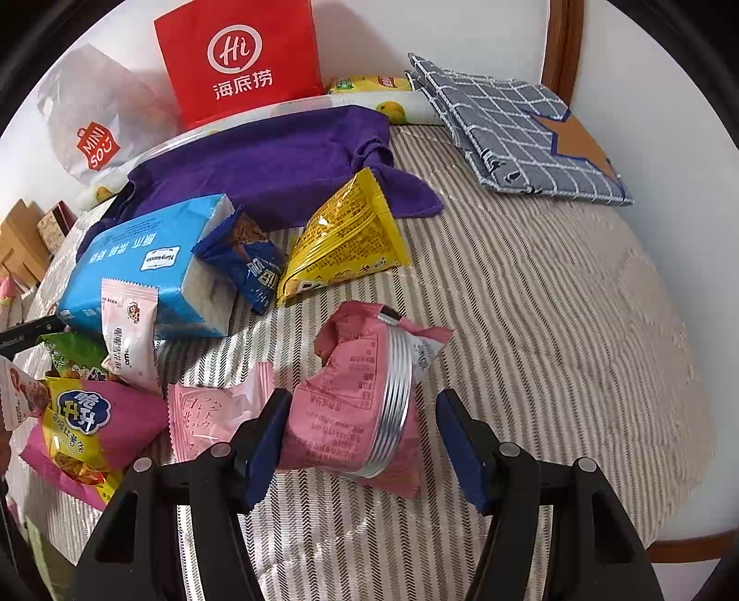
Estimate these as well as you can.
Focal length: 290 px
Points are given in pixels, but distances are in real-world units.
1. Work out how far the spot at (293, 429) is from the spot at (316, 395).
About 15 mm
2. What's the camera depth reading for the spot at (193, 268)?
About 129 mm
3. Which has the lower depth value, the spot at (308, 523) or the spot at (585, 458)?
The spot at (585, 458)
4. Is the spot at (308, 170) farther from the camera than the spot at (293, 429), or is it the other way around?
The spot at (308, 170)
